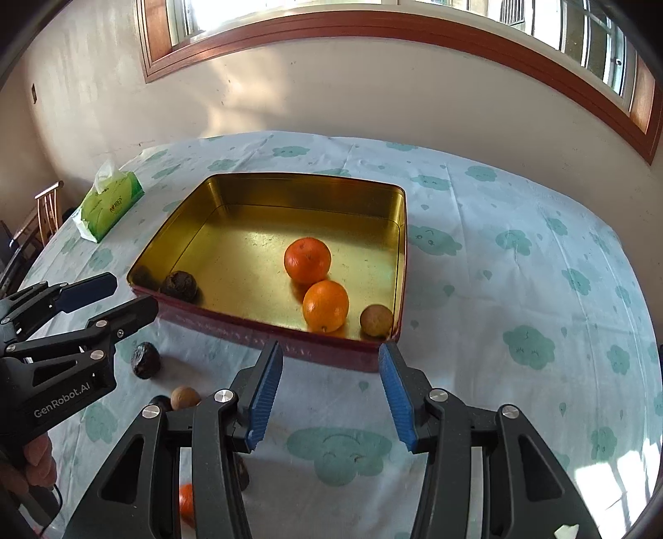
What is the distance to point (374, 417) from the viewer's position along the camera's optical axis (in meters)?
0.160

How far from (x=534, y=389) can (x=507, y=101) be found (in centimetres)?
54.5

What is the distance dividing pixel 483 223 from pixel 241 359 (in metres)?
0.316

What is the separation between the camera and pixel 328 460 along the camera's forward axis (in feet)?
0.467

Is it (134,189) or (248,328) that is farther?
(134,189)

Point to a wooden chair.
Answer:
(48, 207)

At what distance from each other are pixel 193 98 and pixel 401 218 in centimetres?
75.5

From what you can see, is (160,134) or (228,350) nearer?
(228,350)

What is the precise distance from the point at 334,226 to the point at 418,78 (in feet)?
1.369

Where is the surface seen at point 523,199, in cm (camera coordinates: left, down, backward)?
(-33.0, -14.0, -32.7)

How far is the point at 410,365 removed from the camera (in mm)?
182

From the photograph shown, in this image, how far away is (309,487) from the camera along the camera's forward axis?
0.425 ft

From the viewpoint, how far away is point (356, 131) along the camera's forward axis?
53.0 cm

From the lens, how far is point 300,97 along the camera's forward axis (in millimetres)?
497

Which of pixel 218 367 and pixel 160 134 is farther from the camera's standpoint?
pixel 160 134

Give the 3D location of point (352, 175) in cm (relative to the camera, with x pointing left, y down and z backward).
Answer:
(-3.2, -15.4, -34.7)

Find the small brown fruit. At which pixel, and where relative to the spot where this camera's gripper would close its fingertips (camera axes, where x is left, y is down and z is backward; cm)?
(376,319), offset (-3.3, -0.8, -5.6)

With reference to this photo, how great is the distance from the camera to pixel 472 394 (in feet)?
0.531

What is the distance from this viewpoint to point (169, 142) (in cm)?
69.6
